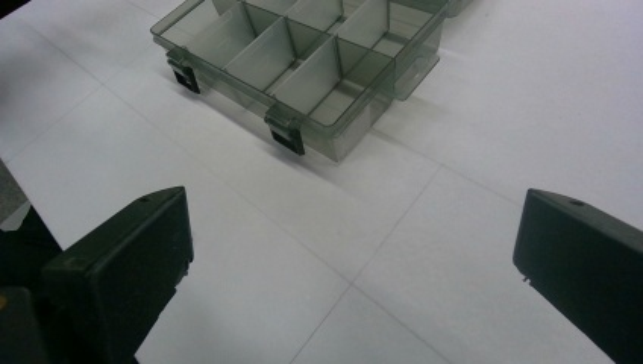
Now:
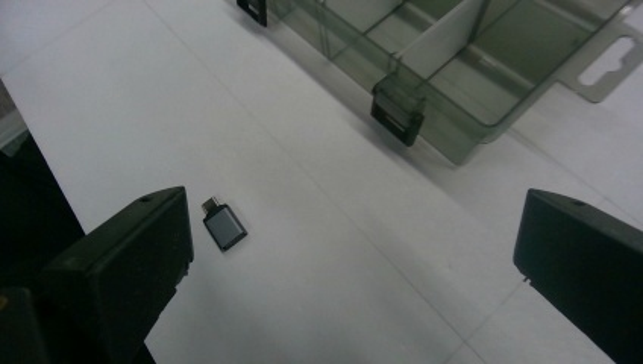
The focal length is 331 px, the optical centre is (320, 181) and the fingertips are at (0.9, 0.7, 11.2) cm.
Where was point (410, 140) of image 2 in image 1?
[299, 150]
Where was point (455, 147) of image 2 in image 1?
[327, 148]
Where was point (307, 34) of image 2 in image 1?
[228, 93]
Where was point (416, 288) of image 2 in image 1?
[314, 253]
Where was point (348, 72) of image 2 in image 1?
[258, 114]
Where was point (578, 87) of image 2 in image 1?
[395, 90]
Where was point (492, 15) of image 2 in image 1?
[352, 57]
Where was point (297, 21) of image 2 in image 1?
[221, 86]
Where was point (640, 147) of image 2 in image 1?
[462, 126]
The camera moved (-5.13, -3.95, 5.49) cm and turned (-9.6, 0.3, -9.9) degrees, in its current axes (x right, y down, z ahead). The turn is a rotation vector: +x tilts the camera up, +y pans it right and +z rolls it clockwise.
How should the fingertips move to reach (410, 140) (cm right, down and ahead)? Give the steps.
In image 1: (299, 150)
Lens distortion: small
Without the rotation = (299, 150) rotated by (9.6, -0.3, 9.9) degrees = (307, 89)
Disparity in x = 307 - 410 = -103 px
Pixels from centre = 307 - 320 = -13 px
Depth = (focal length × move right - pixels from centre × move ahead) / disparity = (331 × (-5.13) - (-13) × 5.49) / (-103) = (-1698.03 - (-71.37)) / (-103) = -1626.66 / (-103) = 15.8 cm
Right of the camera = (x - centre x) × depth / focal length = (410 - 320) × 15.8 / 331 = 4.3 cm
Down from the camera = (y - centre y) × depth / focal length = (140 - 181) × 15.8 / 331 = -2.0 cm
Offset = (right, down, depth) - fingertips = (4.3, -2.0, 15.8) - (0.9, 0.7, 11.2) = (3.4, -2.7, 4.6) cm
Between the fingers? no
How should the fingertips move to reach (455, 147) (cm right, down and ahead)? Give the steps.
In image 1: (327, 148)
Lens distortion: small
Without the rotation = (327, 148) rotated by (9.6, -0.3, 9.9) degrees = (336, 92)
Disparity in x = 336 - 455 = -119 px
Pixels from centre = 336 - 320 = 16 px
Depth = (focal length × move right - pixels from centre × move ahead) / disparity = (331 × (-5.13) - 16 × 5.49) / (-119) = (-1698.03 - 87.84) / (-119) = -1785.87 / (-119) = 15.0 cm
Right of the camera = (x - centre x) × depth / focal length = (455 - 320) × 15.0 / 331 = 6.1 cm
Down from the camera = (y - centre y) × depth / focal length = (147 - 181) × 15.0 / 331 = -1.5 cm
Offset = (right, down, depth) - fingertips = (6.1, -1.5, 15.0) - (0.9, 0.7, 11.2) = (5.2, -2.2, 3.8) cm
Between the fingers? no
